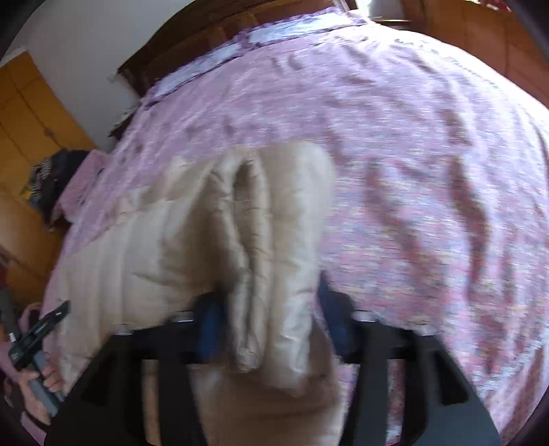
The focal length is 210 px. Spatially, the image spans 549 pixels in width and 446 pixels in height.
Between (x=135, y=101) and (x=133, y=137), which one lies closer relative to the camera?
(x=133, y=137)

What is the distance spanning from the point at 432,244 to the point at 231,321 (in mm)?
137

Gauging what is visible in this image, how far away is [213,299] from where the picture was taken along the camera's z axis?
88mm

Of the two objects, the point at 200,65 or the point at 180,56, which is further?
the point at 180,56

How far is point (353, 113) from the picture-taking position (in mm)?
232

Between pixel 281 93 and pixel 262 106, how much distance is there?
0.165 ft

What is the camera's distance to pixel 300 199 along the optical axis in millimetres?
102

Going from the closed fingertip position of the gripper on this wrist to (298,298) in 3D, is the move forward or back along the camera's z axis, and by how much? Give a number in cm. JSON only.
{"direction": "back", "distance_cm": 4.3}

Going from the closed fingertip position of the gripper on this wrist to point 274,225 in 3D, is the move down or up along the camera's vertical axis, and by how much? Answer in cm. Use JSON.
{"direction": "up", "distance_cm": 3.6}

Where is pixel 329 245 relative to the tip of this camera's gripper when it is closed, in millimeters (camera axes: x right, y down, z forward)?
(41, -22, 25)

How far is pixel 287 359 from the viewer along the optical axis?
75 millimetres

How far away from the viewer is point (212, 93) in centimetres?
54.1

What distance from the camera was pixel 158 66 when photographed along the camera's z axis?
1169 millimetres

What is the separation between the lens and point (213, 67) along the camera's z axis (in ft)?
3.007

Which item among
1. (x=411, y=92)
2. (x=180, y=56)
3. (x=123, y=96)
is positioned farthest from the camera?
(x=123, y=96)

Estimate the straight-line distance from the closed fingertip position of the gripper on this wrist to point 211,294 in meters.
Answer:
0.048

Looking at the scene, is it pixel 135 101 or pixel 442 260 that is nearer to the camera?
pixel 442 260

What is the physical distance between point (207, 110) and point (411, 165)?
45.7 cm

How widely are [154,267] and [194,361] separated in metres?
0.089

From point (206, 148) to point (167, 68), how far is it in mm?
1599

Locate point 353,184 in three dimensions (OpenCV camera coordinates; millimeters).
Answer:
(69, -35, 173)

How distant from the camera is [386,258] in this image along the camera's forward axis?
0.131 metres

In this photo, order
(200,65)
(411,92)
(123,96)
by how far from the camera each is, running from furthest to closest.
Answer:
(123,96) > (200,65) > (411,92)

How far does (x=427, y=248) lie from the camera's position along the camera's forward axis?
11.8 centimetres

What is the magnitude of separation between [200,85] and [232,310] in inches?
37.00

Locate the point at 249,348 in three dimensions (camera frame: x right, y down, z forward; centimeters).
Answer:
(-1.0, 5.1, 7.8)

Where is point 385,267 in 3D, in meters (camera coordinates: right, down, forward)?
(0.076, 0.029, 0.128)
